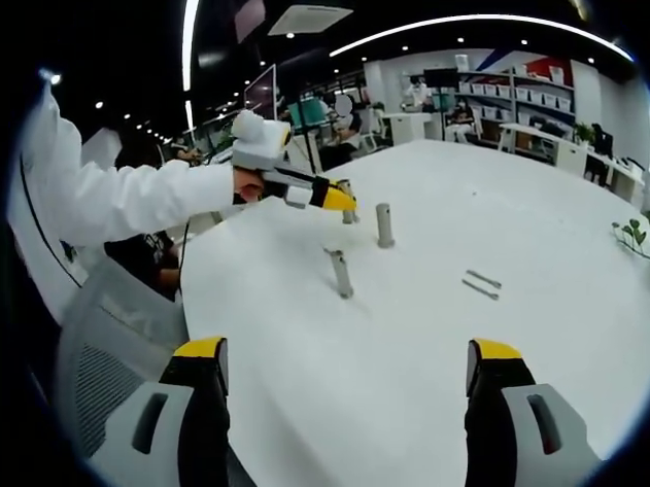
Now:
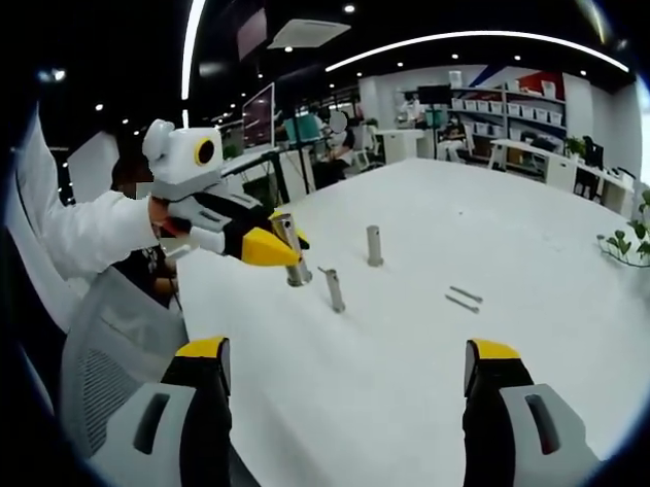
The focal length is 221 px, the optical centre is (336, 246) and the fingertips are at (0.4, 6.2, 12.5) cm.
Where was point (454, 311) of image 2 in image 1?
[471, 297]
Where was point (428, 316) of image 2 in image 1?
[442, 302]
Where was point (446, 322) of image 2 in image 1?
[460, 309]
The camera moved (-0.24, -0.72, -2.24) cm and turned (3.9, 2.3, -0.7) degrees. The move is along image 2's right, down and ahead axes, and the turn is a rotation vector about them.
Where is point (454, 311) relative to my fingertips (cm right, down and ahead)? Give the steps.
Match in image 1: (471, 297)
Lens distortion: too large to triangulate
Estimated depth ≈ 24.1 cm
Right of the camera ≈ 14.9 cm
Down from the camera ≈ 8.2 cm
From the fingertips = (right, down, depth) - fingertips = (14.9, 8.2, 24.1) - (0.4, 6.2, 12.5) = (14.5, 2.0, 11.6) cm
Between the fingers? no
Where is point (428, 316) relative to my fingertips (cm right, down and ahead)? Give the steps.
Match in image 1: (442, 302)
Lens distortion: too large to triangulate
Estimated depth ≈ 24.4 cm
Right of the camera ≈ 11.2 cm
Down from the camera ≈ 8.6 cm
From the fingertips = (right, down, depth) - fingertips = (11.2, 8.6, 24.4) - (0.4, 6.2, 12.5) = (10.8, 2.4, 11.9) cm
Between the fingers? no
